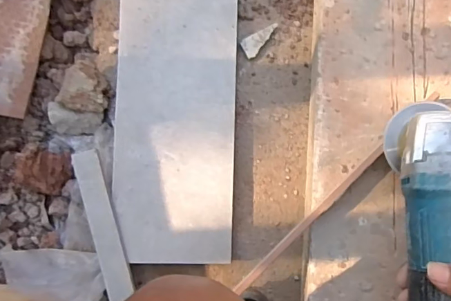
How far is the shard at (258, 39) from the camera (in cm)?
57.9
